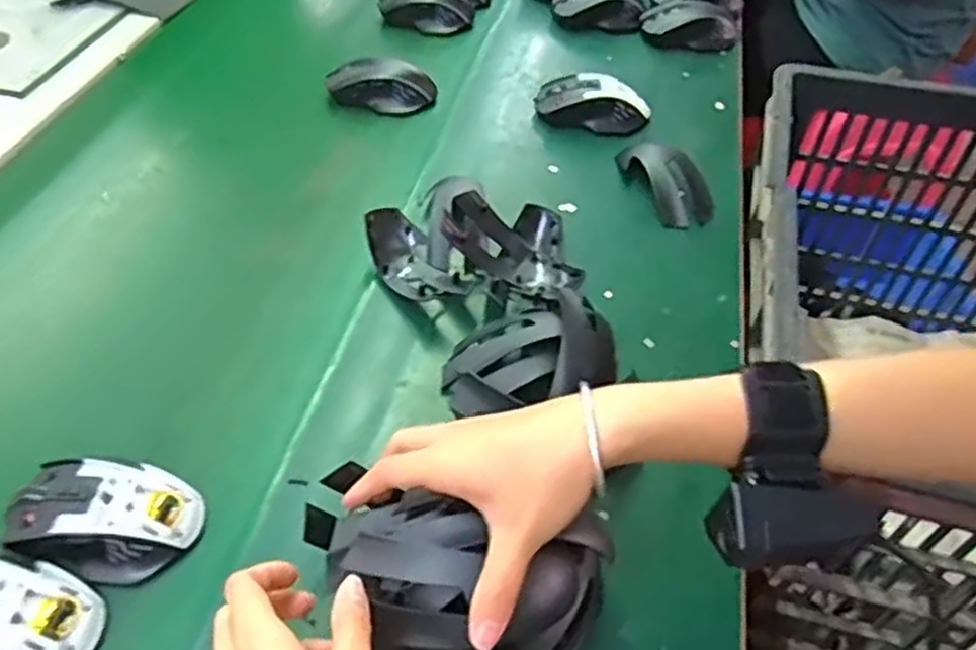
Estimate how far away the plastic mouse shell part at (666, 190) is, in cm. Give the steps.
Edges: (637, 143), (704, 225)
True size ~ 9.9 cm
Size in the image = sqrt((704 - 637)**2 + (225 - 143)**2) = 106 px
Focal length ~ 760 px
Depth = focal length * true size / size in the image = 760 * 9.9 / 106 = 71.0 cm
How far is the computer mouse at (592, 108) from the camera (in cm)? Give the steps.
Edges: (535, 95), (651, 117)
True size ~ 12.3 cm
Size in the image = sqrt((651 - 535)**2 + (117 - 95)**2) = 118 px
Depth = focal length * true size / size in the image = 760 * 12.3 / 118 = 79.2 cm
